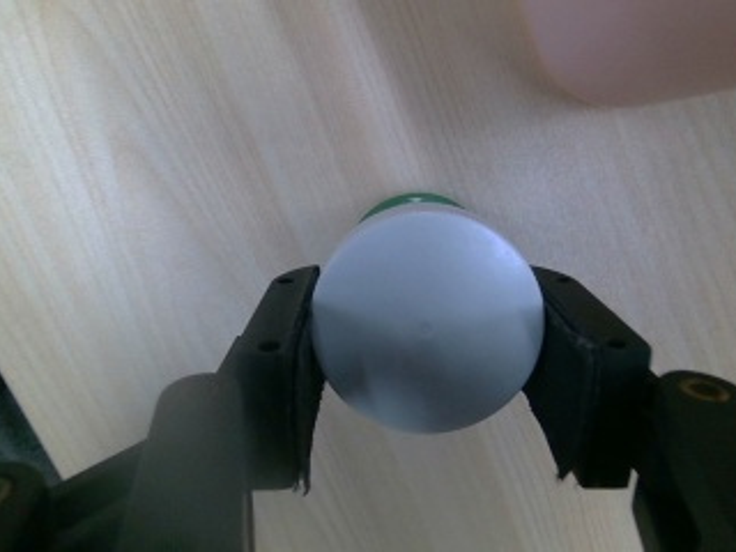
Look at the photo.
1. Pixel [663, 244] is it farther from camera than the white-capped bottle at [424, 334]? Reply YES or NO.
YES
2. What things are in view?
black gripper, pale-topped container, pinkish object, wood-grain surface
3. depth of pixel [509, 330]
80 mm
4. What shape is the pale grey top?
round, like a disc
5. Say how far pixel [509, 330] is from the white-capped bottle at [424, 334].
14 mm
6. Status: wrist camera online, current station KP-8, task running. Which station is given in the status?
The current station is KP-8.
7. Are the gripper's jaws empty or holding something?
holding something
